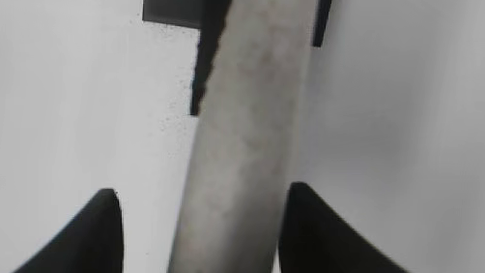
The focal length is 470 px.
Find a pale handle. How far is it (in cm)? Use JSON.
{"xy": [249, 125], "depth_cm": 7.0}
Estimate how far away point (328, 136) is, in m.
0.223
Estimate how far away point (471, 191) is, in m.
0.231
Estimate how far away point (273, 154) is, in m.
0.075
